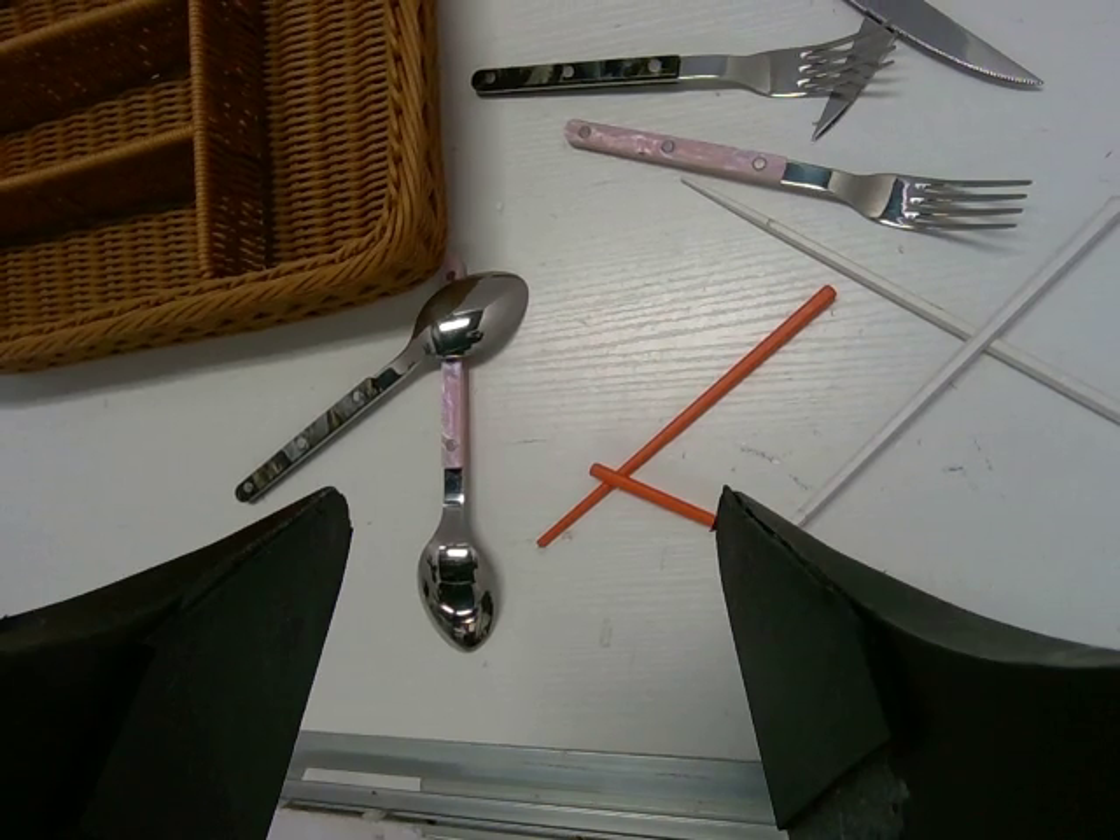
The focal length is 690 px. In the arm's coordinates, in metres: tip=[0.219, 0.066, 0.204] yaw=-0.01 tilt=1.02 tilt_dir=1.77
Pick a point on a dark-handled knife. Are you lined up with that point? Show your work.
Dark-handled knife: at (954, 48)
Going straight down, the gripper lands at: (672, 502)
Error right in the picture ≈ 0.132 m
Error up in the picture ≈ 0.206 m
Picture right, in the arm's axes = (cos(yaw), sin(yaw)) = (cos(-0.01), sin(-0.01)) = (1.000, -0.010)
Picture up, in the arm's axes = (-sin(yaw), cos(yaw)) = (0.010, 1.000)
Move = error right × picture right + error up × picture up = 0.132 × (1.000, -0.010) + 0.206 × (0.010, 1.000) = (0.134, 0.205) m
New position = tip + move = (0.219, 0.066) + (0.134, 0.205) = (0.353, 0.271) m
Length of the move = √(0.134² + 0.205²) = 0.245 m
Lined up (within 0.02 m)? 0.245 ≥ 0.02, so no
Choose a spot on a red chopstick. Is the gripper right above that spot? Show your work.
Red chopstick: at (826, 296)
Going straight down, the gripper lands at: (672, 502)
Error right in the picture ≈ 0.073 m
Error up in the picture ≈ 0.095 m
Picture right, in the arm's axes = (cos(yaw), sin(yaw)) = (cos(-0.01), sin(-0.01)) = (1.000, -0.010)
Picture up, in the arm's axes = (-sin(yaw), cos(yaw)) = (0.010, 1.000)
Move = error right × picture right + error up × picture up = 0.073 × (1.000, -0.010) + 0.095 × (0.010, 1.000) = (0.074, 0.094) m
New position = tip + move = (0.219, 0.066) + (0.074, 0.094) = (0.293, 0.160) m
Length of the move = √(0.074² + 0.094²) = 0.120 m
Lined up (within 0.02 m)? 0.120 ≥ 0.02, so no
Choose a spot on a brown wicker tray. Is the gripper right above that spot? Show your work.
Brown wicker tray: at (223, 167)
Going straight down, the gripper lands at: (672, 502)
Error right in the picture ≈ -0.236 m
Error up in the picture ≈ 0.180 m
Picture right, in the arm's axes = (cos(yaw), sin(yaw)) = (cos(-0.01), sin(-0.01)) = (1.000, -0.010)
Picture up, in the arm's axes = (-sin(yaw), cos(yaw)) = (0.010, 1.000)
Move = error right × picture right + error up × picture up = -0.236 × (1.000, -0.010) + 0.180 × (0.010, 1.000) = (-0.234, 0.182) m
New position = tip + move = (0.219, 0.066) + (-0.234, 0.182) = (-0.015, 0.248) m
Length of the move = √((-0.234)² + 0.182²) = 0.296 m
Lined up (within 0.02 m)? 0.296 ≥ 0.02, so no
